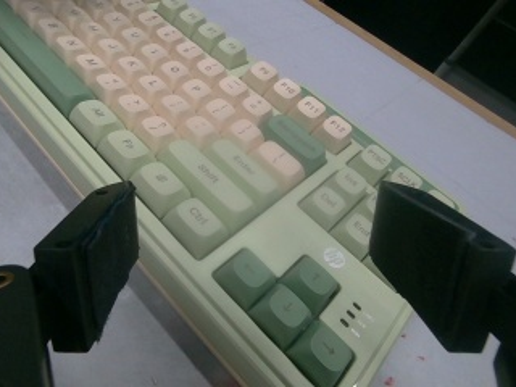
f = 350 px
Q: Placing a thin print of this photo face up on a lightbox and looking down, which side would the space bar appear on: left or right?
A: left
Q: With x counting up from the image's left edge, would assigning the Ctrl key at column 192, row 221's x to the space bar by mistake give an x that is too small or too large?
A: too large
